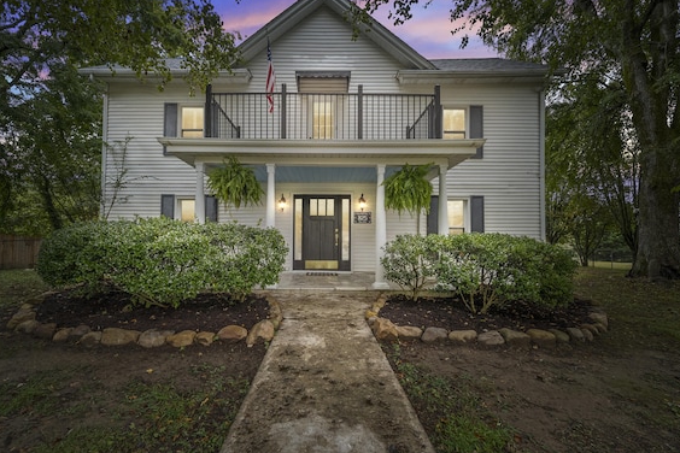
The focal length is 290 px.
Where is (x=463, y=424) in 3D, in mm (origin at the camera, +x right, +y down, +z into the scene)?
(823, 1342, 2002)

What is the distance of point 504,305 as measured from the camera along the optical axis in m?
4.36

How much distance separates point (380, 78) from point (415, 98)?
1.18m

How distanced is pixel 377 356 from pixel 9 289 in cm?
822

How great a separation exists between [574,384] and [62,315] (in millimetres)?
5929

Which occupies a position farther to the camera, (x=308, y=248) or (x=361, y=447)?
(x=308, y=248)

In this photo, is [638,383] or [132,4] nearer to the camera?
[638,383]

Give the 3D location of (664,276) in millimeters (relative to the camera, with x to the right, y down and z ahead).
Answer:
(8430, 1322, 8176)

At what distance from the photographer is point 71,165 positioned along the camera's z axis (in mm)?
9623

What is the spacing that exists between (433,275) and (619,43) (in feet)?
28.9

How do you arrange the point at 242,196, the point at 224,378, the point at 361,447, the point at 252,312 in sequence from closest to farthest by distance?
the point at 361,447 < the point at 224,378 < the point at 252,312 < the point at 242,196

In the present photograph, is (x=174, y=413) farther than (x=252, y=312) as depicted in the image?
No

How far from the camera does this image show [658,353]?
3575mm

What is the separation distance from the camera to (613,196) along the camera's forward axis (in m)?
13.0

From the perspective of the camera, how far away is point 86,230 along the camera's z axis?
12.7 feet

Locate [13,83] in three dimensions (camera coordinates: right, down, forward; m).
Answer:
(-10.47, -4.57, 8.75)

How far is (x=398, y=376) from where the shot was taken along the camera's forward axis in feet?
8.71

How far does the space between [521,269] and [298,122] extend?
6549mm

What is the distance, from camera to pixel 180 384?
94.2 inches

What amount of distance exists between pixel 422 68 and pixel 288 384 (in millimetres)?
8591

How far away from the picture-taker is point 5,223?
422 inches

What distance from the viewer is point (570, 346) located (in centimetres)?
361

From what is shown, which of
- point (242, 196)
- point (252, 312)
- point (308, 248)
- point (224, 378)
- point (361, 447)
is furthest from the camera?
point (308, 248)
